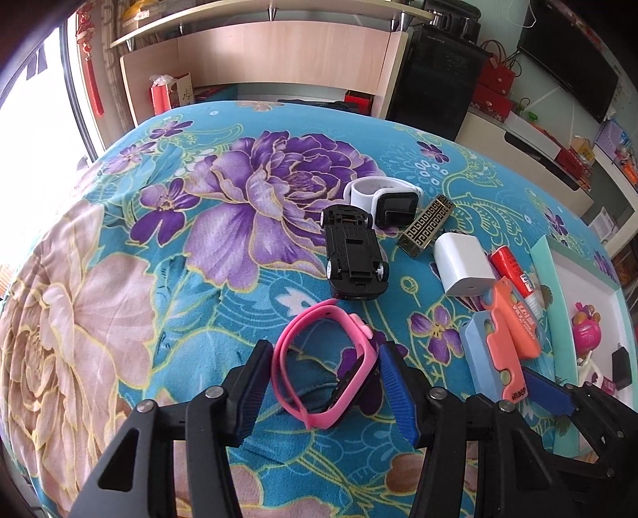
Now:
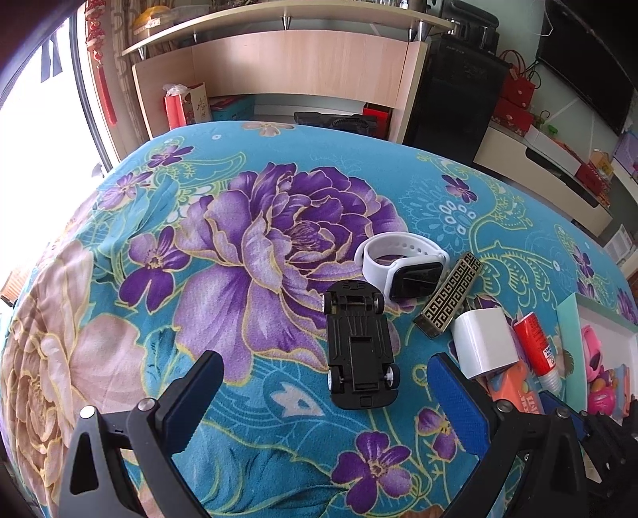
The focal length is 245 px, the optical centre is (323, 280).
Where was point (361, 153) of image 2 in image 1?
[344, 124]
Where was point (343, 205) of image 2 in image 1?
[331, 160]
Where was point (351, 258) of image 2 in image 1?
[340, 197]
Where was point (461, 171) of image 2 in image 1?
[435, 140]
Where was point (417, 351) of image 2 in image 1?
[402, 267]
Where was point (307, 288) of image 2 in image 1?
[304, 217]
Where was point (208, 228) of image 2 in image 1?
[214, 177]
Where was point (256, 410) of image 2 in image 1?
[263, 311]
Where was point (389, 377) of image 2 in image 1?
[379, 271]
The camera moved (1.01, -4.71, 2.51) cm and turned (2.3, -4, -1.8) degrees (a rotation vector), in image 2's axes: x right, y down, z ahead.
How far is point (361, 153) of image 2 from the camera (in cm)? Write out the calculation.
Match in image 1: (344, 124)
Lens distortion: too large to triangulate
Estimated depth ≈ 25.9 cm
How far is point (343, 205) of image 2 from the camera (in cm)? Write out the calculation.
Match in image 1: (331, 160)
Lens distortion: too large to triangulate
Estimated depth ≈ 20.8 cm
